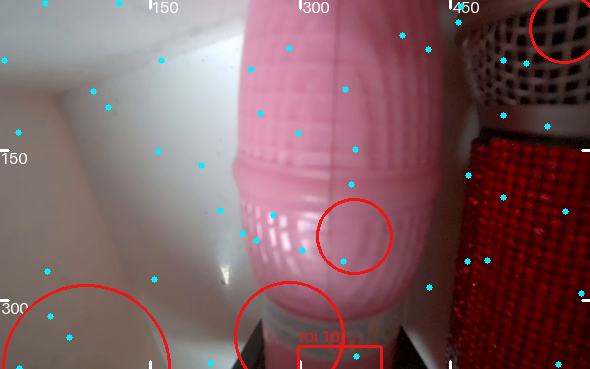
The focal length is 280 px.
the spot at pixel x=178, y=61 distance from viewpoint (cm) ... 8.2
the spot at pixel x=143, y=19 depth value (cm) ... 6.4
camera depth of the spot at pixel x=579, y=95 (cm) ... 4.7
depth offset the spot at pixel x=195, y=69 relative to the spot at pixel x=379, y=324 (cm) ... 2.1
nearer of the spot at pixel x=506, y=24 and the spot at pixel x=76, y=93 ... spot at pixel x=506, y=24
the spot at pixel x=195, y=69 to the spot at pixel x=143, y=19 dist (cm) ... 1.9
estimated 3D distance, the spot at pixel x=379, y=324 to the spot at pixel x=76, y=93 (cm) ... 10.2
